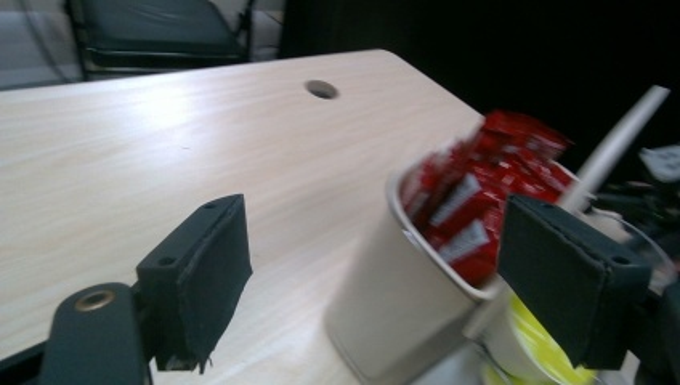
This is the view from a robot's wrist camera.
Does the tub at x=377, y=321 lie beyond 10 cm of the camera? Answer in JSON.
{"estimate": true}

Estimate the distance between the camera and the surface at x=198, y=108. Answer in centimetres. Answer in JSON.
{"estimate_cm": 38.7}

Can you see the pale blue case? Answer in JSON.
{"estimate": false}

